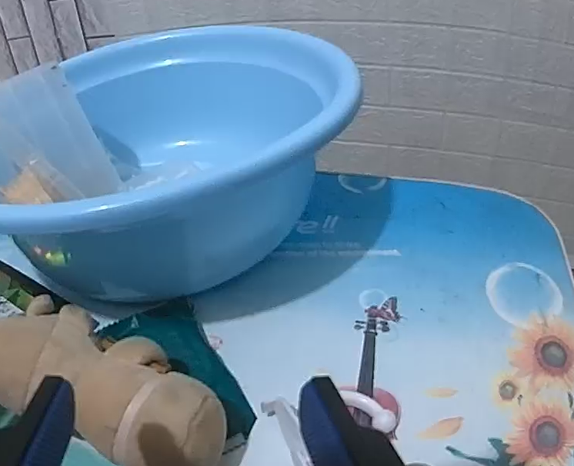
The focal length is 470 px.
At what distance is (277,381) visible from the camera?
213 mm

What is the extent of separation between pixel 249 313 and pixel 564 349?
0.174 metres

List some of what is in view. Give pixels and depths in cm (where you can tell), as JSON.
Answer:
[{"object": "tan plush toy", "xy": [115, 397], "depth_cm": 15.5}, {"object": "table", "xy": [462, 281], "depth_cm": 25.8}, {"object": "blue basin", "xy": [161, 174]}, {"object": "white hook", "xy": [288, 435]}]

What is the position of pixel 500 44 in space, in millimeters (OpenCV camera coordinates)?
(356, -300, 665)

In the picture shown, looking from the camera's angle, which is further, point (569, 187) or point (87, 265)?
point (569, 187)

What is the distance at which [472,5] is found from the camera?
0.639 m

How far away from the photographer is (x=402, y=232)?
0.964ft

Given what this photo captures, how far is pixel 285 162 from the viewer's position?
0.184 metres

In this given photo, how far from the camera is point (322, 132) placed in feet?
0.644

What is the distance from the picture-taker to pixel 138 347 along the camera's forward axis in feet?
0.581

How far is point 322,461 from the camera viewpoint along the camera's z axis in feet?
0.322

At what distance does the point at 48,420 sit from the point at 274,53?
11.68 inches

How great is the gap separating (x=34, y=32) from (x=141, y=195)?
908 millimetres

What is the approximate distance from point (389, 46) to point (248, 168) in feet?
2.105

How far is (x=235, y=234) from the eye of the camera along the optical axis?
224 millimetres

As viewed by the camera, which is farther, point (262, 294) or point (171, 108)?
point (171, 108)

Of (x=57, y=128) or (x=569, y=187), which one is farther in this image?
(x=569, y=187)

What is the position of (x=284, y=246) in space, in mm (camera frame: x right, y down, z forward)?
(-2, 8, 289)
